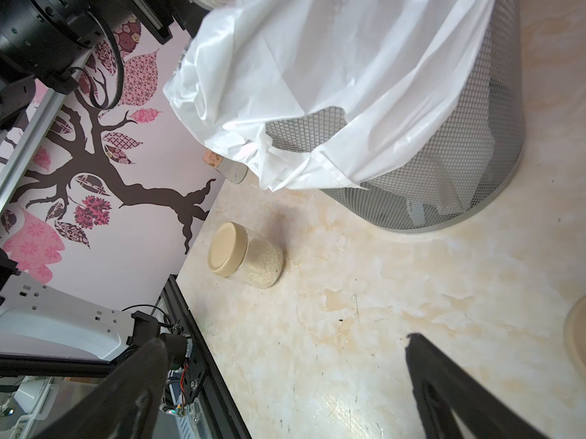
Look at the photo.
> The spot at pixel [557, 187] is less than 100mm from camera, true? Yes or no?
no
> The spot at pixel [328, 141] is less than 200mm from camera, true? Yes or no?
yes
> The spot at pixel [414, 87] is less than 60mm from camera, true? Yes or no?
no
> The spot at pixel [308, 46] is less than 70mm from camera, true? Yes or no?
no
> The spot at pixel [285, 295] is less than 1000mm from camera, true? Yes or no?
yes
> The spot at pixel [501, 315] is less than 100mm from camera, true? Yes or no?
no
